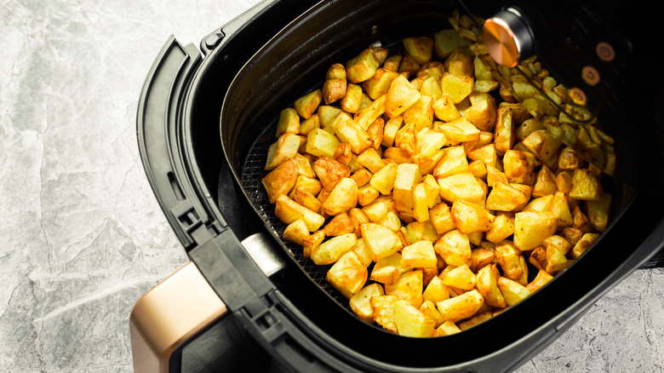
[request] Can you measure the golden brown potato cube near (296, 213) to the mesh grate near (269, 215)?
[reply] About 2.1 centimetres.
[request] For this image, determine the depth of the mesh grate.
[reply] About 44.1 centimetres.
